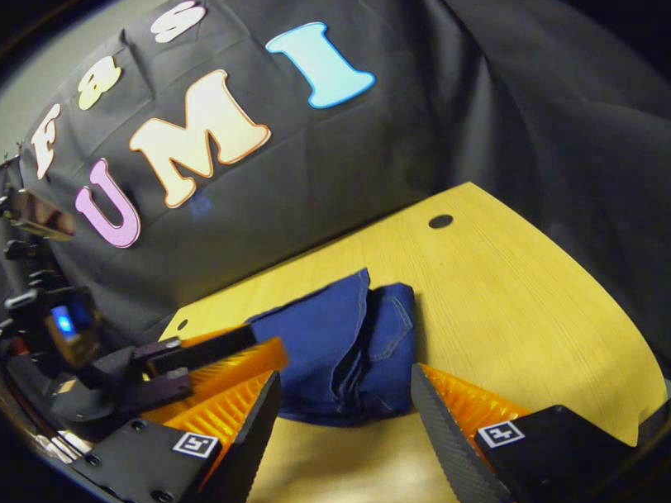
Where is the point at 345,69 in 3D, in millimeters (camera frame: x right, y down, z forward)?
(20, -479, 476)

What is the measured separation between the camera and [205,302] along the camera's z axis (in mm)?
735

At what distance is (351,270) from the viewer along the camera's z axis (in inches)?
21.39

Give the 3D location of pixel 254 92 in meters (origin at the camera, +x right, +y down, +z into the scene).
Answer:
(-0.188, -0.418, 0.490)

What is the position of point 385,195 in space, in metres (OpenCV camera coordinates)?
(0.123, -0.158, 0.634)

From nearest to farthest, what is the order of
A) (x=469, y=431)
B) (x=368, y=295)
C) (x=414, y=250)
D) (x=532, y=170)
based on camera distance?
(x=469, y=431), (x=368, y=295), (x=414, y=250), (x=532, y=170)

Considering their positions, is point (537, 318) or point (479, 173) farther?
point (479, 173)

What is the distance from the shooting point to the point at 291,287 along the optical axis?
0.59m

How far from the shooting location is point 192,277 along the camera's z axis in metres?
0.70

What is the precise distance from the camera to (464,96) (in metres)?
0.52

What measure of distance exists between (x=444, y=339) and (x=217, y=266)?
617 mm

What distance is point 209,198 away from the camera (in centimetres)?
59.7

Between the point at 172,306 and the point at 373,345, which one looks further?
the point at 172,306

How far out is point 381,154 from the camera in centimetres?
58.3

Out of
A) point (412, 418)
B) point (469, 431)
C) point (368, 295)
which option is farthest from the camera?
point (368, 295)

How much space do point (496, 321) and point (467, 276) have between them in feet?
0.36

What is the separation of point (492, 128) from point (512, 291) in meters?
0.55

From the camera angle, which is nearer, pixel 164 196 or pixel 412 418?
pixel 412 418

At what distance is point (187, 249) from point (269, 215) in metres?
0.27

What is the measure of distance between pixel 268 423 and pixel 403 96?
0.69 m

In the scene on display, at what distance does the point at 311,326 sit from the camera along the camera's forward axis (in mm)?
370

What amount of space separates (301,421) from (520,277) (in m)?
0.37

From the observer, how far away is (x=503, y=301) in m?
0.30
